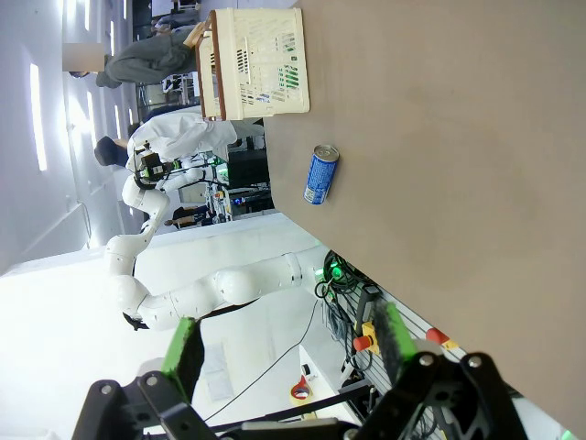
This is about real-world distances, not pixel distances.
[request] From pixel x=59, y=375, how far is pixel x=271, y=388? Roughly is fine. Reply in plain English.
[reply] I get 163 cm.
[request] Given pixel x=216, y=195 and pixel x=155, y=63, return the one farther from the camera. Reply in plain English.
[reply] Pixel x=216, y=195.
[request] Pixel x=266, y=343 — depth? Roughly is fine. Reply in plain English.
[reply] Close to 230 cm.
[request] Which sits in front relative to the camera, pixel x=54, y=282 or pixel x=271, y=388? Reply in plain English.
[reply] The nearer one is pixel x=54, y=282.
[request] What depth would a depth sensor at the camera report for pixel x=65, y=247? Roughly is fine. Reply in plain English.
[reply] Estimated at 276 cm.
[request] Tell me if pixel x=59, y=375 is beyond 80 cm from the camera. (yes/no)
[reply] Yes.
